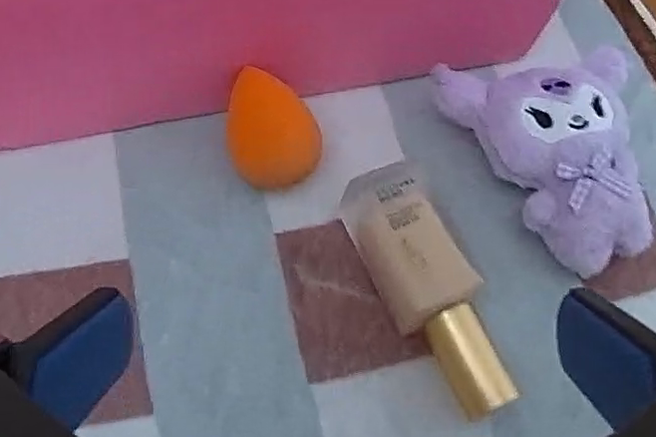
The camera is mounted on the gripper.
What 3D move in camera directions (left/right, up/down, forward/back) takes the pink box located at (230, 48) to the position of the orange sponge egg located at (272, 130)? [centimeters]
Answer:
Right by 1.7 cm, down by 3.3 cm and forward by 0.2 cm
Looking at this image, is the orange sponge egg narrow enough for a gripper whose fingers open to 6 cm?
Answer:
Yep
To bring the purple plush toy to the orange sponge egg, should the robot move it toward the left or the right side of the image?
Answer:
Left
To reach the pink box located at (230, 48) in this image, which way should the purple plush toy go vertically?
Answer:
Up
